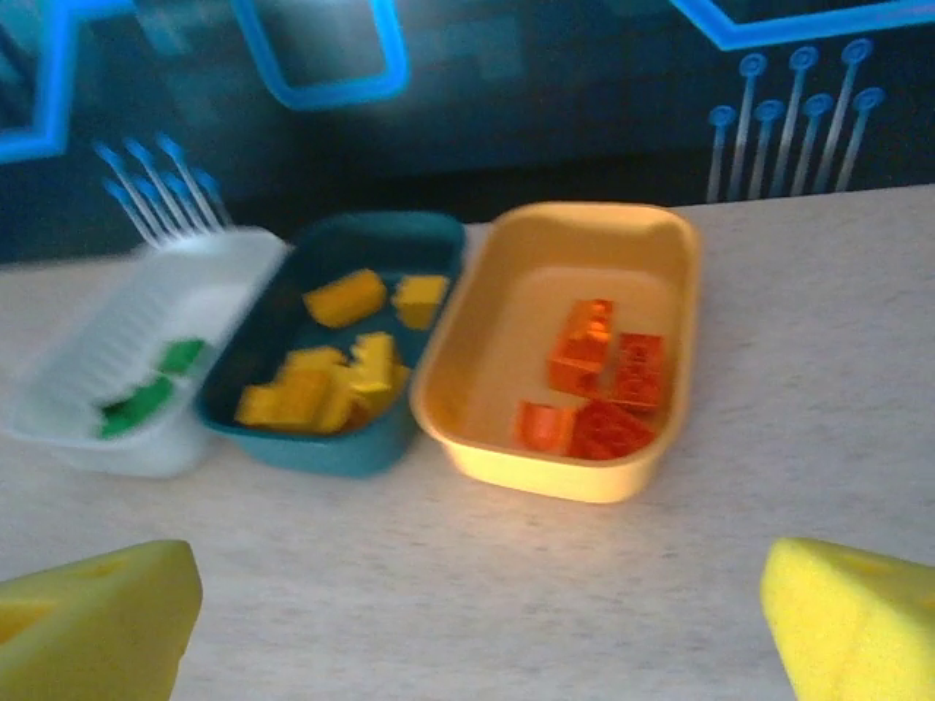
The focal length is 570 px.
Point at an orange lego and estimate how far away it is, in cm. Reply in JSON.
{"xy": [579, 357], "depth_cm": 38.7}
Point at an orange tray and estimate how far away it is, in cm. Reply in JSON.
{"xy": [552, 254], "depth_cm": 49.6}
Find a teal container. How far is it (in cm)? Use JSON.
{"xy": [398, 244], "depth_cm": 52.6}
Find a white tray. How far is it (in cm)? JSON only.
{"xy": [190, 288], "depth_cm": 58.1}
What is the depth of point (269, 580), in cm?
36.4
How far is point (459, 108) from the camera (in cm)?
50.9
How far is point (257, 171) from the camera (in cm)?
58.0
